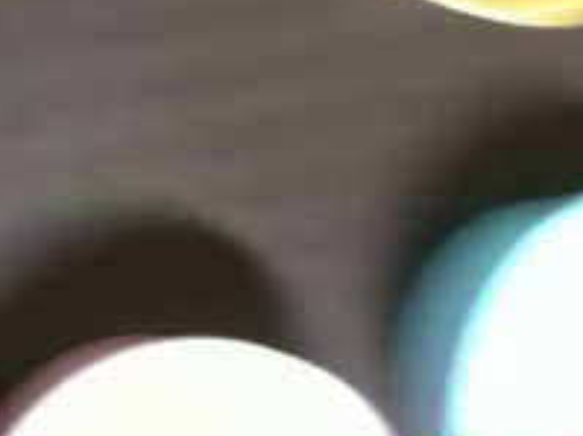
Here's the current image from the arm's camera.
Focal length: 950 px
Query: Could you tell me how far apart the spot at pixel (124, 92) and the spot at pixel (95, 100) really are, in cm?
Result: 0.9 cm.
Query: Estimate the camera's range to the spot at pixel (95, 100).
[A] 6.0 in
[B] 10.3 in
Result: [B] 10.3 in
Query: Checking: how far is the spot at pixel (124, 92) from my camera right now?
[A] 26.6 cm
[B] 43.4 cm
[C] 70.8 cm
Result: [A] 26.6 cm
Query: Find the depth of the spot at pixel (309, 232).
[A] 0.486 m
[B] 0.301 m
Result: [B] 0.301 m
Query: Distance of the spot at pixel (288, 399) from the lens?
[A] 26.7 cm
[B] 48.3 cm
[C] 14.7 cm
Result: [A] 26.7 cm
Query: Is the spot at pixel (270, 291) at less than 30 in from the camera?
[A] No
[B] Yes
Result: [B] Yes
